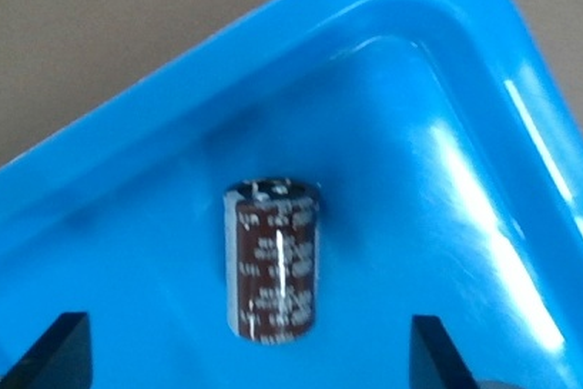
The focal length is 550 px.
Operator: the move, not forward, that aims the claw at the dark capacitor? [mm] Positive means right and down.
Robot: 7, -26
